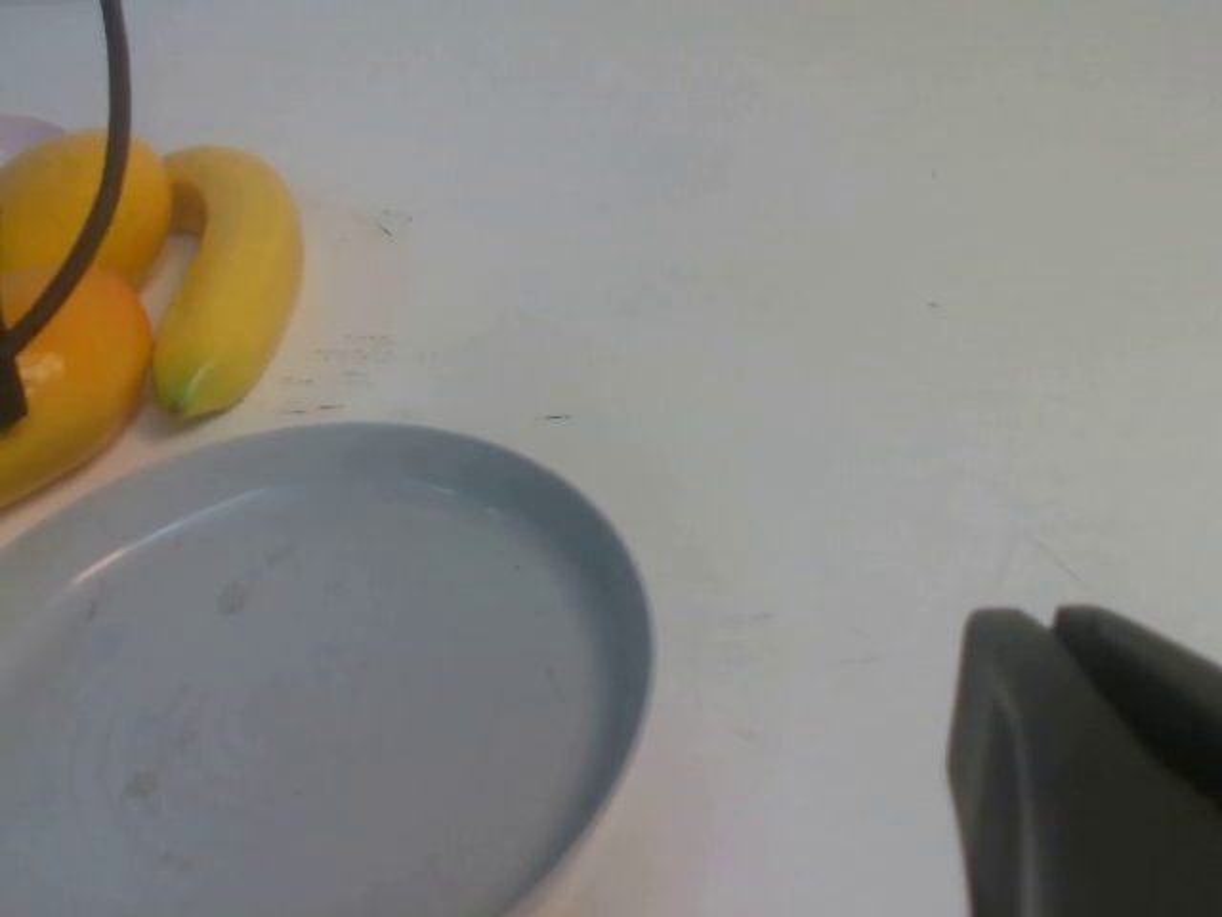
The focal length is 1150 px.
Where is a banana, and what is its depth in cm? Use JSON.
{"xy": [231, 306], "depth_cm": 36.5}
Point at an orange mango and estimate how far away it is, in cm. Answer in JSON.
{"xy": [83, 367], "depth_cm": 33.2}
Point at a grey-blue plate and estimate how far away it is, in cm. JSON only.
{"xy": [325, 669], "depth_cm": 28.2}
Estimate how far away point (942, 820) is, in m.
0.240
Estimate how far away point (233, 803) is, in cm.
25.6
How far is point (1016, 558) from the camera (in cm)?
29.4
